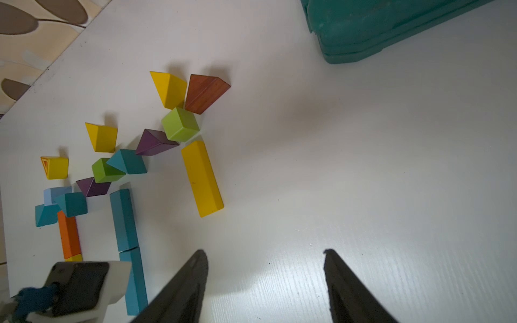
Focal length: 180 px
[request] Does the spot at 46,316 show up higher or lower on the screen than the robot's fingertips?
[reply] In the frame, the spot at 46,316 appears lower than the robot's fingertips.
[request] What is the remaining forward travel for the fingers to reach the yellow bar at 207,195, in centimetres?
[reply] I'd say 12.4 centimetres.
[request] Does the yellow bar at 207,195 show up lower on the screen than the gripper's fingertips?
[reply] No.
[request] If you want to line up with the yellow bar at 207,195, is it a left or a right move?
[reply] Should be left.
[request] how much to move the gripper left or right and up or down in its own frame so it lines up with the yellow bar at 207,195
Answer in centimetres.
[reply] It's 7.1 centimetres to the left and 5.5 centimetres down.
